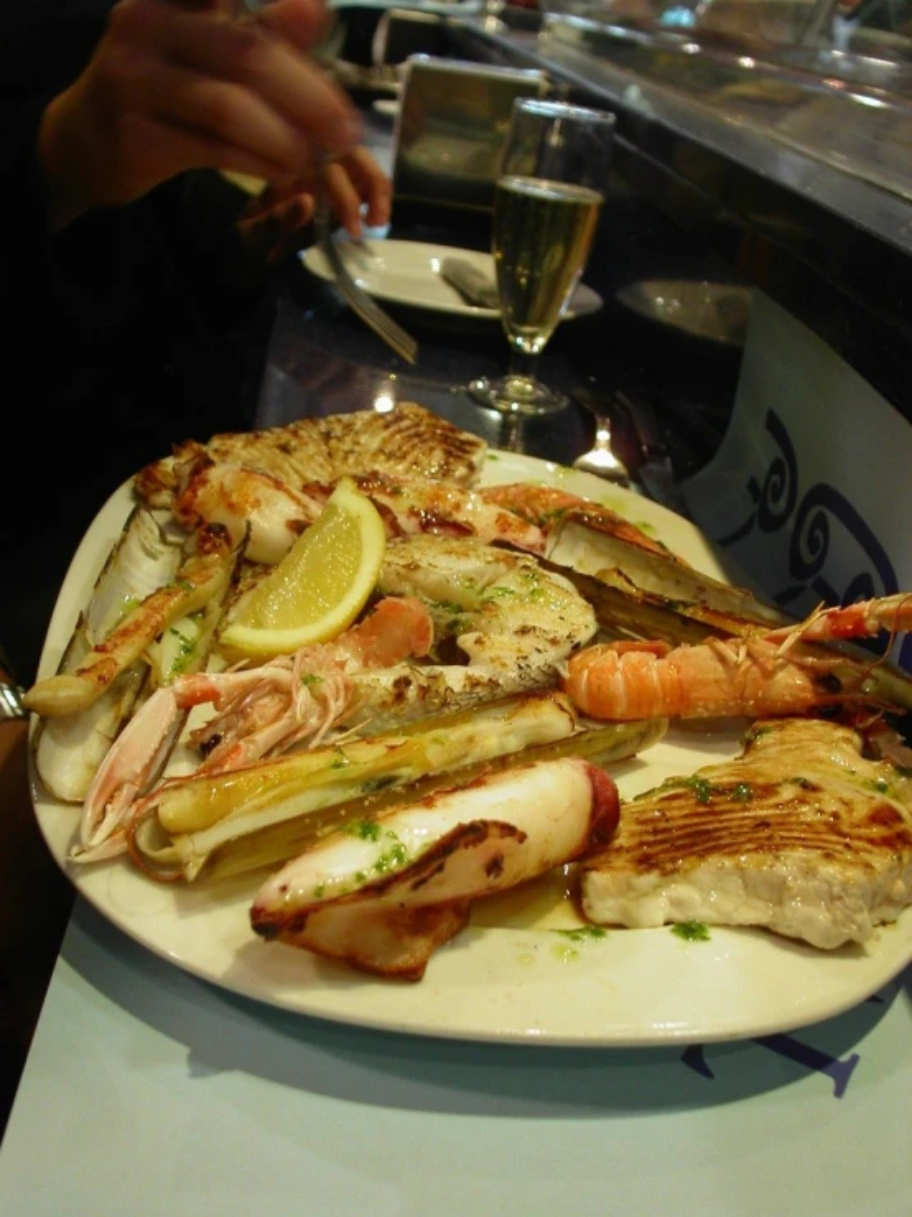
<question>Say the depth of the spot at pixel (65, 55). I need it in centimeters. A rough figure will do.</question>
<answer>71 centimeters</answer>
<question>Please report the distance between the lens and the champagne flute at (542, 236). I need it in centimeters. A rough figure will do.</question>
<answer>73 centimeters</answer>
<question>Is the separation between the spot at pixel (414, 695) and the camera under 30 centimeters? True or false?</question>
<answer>false</answer>
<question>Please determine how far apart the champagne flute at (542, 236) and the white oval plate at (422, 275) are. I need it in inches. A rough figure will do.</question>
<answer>7 inches</answer>
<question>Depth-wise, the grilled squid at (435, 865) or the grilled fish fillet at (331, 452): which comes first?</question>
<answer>the grilled squid</answer>
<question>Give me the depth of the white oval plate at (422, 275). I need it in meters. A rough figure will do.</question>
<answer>0.88 meters</answer>
